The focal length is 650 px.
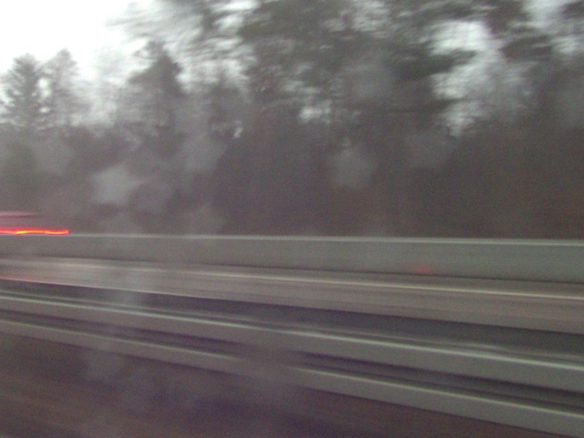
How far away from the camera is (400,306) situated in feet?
12.5

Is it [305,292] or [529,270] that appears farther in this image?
[305,292]

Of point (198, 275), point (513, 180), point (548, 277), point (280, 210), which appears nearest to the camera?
point (548, 277)

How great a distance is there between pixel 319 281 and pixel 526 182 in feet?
85.6

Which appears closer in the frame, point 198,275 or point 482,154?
point 198,275

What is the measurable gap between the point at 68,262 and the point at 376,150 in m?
29.2

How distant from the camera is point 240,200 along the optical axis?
4017 mm

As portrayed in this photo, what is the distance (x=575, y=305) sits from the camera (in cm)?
337

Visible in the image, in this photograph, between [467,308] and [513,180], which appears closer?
[467,308]

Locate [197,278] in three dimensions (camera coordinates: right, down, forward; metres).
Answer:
(-0.63, 0.38, 4.25)

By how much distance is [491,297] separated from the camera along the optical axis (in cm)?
331

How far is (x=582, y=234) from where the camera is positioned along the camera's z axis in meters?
3.26

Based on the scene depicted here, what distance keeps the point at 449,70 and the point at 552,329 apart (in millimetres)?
46775

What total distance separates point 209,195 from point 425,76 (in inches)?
1806

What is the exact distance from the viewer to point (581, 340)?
12.3 feet

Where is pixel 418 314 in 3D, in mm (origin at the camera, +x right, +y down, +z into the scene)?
(728, 559, 4135)

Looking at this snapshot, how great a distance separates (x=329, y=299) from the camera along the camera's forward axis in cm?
401

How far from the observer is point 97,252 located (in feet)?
15.5

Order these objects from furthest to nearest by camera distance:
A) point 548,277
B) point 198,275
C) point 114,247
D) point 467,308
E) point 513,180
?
point 513,180
point 114,247
point 198,275
point 467,308
point 548,277

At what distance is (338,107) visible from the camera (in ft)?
137

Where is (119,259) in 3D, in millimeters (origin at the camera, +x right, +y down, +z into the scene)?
(-1253, 286, 4566)

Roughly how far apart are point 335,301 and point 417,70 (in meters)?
43.9

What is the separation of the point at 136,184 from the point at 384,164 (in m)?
31.3
